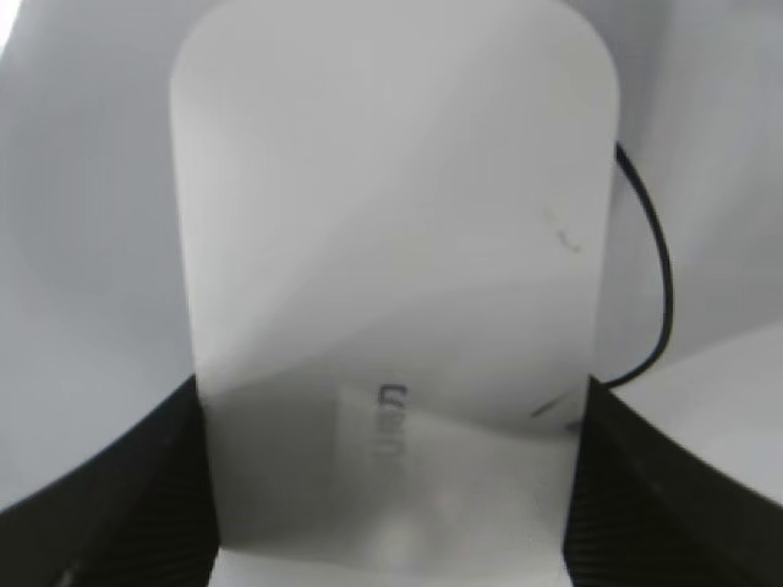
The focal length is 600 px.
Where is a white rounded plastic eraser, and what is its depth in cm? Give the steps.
Position in the image: (395, 164)
Opposite edges: (189, 292), (597, 292)
Apparent span = 597 - 189 = 408 px
Real span ≈ 6.1 cm
Depth = focal length * real span / apparent span = 600 * 6.1 / 408 = 9.0 cm
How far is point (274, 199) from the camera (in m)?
0.086
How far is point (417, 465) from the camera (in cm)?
9.6
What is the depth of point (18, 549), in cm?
6.4
